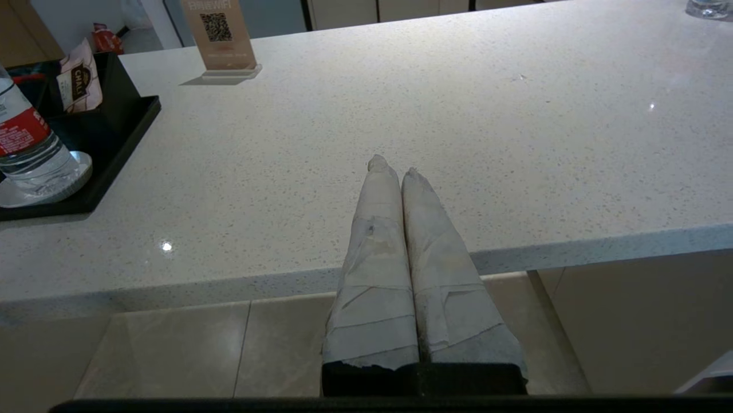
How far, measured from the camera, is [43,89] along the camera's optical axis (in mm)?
493

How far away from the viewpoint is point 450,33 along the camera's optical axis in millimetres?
670

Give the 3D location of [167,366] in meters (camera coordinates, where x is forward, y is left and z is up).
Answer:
(1.226, 0.675, -0.523)

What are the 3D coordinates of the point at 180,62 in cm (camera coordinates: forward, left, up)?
(70.8, 36.6, 28.7)

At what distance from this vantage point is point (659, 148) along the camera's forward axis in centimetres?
41.4

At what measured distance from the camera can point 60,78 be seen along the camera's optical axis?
0.49 m

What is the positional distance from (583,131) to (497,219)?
0.627ft

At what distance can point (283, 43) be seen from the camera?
718 millimetres

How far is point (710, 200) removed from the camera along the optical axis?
359mm

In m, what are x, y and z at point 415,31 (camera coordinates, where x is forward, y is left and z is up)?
(0.686, -0.087, 0.335)

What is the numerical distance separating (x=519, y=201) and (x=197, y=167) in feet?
1.27

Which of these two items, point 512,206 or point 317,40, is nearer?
point 512,206

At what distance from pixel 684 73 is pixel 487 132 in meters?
0.33

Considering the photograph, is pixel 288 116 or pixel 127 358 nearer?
pixel 288 116

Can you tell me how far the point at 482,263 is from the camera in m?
0.35

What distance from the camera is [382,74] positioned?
576 millimetres

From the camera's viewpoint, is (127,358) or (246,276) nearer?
(246,276)

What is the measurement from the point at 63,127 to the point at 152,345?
105.8 centimetres

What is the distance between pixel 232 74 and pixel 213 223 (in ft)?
1.20

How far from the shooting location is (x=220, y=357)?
1.22 metres

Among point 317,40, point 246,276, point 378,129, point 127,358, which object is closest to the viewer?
point 246,276

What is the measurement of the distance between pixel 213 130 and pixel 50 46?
3.12 m

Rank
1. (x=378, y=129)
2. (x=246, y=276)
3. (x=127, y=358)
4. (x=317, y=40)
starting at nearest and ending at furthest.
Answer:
1. (x=246, y=276)
2. (x=378, y=129)
3. (x=317, y=40)
4. (x=127, y=358)
